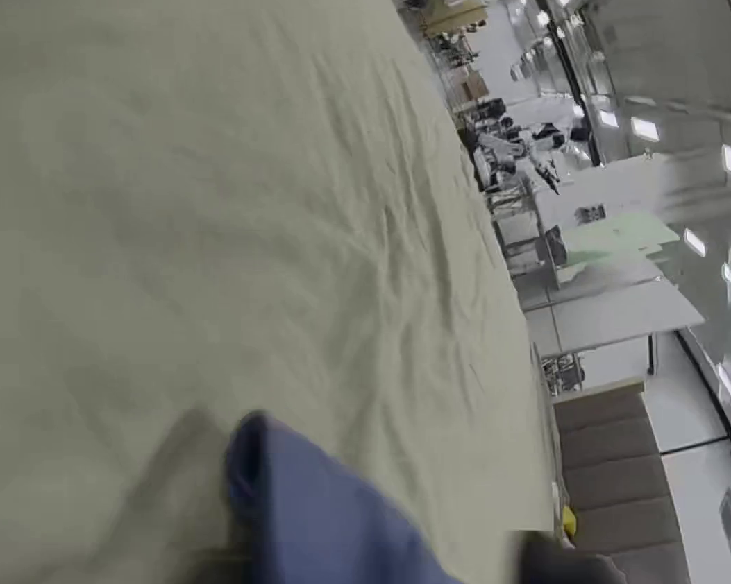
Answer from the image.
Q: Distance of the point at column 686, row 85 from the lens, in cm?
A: 489 centimeters.
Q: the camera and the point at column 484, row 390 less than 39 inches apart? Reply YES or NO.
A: YES.
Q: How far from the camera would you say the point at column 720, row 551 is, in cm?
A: 366 centimeters.
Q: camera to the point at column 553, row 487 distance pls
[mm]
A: 760 millimeters.
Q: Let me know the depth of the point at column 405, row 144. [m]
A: 0.41 meters.
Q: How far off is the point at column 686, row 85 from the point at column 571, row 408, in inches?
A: 293 inches.
